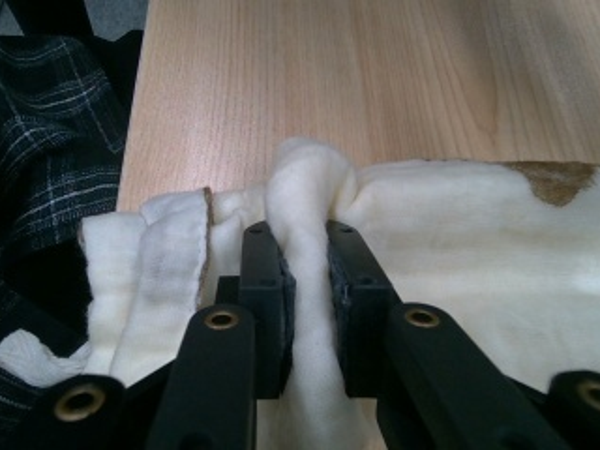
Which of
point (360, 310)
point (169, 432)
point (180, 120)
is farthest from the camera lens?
point (180, 120)

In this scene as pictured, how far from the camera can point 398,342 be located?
67mm

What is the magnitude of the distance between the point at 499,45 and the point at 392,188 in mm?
87

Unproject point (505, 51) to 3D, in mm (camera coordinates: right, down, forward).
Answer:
(72, -61, 149)

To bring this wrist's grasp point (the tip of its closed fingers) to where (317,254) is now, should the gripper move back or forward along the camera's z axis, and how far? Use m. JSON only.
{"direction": "back", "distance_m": 0.021}

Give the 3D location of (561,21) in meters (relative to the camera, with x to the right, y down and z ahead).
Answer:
(0.094, -0.073, 0.155)

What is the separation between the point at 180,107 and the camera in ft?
0.455

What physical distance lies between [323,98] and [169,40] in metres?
0.066

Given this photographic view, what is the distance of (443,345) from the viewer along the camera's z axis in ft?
0.210

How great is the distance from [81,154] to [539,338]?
185mm

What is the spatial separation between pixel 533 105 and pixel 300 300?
107 millimetres

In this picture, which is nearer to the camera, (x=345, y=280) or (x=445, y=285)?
(x=345, y=280)

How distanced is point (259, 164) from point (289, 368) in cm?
6.5

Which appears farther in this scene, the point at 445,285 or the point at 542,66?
the point at 542,66

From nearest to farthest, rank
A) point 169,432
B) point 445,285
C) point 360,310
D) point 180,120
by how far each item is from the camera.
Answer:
point 169,432 → point 360,310 → point 445,285 → point 180,120

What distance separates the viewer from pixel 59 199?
166 mm

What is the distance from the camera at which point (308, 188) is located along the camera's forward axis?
0.100 meters

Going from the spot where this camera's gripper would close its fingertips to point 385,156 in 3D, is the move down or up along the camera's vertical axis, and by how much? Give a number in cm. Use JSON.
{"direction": "up", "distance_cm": 3.0}

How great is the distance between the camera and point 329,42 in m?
0.151

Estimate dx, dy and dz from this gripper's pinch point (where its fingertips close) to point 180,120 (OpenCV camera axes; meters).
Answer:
(-0.039, -0.044, 0.024)

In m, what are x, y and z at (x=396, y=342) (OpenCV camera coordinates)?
(0.015, 0.019, 0.067)

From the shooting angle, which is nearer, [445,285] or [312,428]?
[312,428]

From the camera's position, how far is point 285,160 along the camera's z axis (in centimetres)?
10.7

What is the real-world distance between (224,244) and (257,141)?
4.8cm

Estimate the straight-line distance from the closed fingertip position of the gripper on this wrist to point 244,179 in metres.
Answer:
0.026

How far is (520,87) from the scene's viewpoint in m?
0.143

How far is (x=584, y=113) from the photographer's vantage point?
0.452 ft
